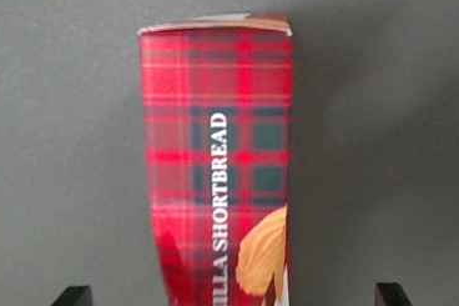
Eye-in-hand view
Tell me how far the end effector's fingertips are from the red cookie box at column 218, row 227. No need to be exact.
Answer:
4 centimetres.
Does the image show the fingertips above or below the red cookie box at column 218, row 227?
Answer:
Below.
